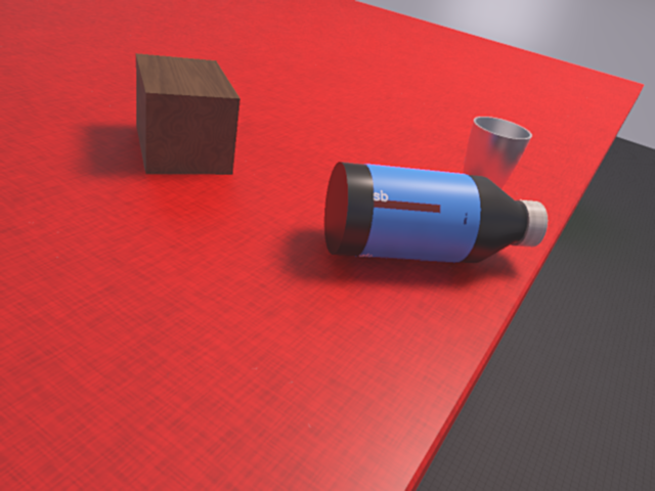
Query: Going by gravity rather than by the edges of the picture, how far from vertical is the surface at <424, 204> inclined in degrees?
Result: 42
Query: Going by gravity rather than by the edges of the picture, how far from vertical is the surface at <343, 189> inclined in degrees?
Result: 1
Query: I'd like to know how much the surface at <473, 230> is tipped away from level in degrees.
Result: 75
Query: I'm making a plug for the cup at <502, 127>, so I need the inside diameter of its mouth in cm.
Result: 4.3
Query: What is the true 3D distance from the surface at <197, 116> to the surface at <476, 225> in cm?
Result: 19.5
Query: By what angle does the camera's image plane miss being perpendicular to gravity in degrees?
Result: 58
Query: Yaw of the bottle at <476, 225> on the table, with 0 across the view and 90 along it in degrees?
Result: 10
